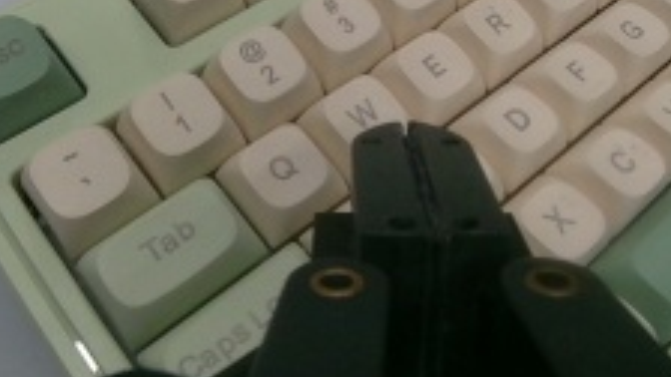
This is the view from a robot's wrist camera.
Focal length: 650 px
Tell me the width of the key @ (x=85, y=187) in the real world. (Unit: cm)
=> 1.6 centimeters
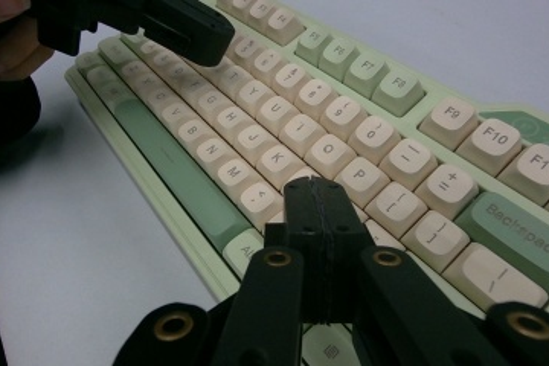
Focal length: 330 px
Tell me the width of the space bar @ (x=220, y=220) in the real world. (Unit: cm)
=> 1.6 centimeters
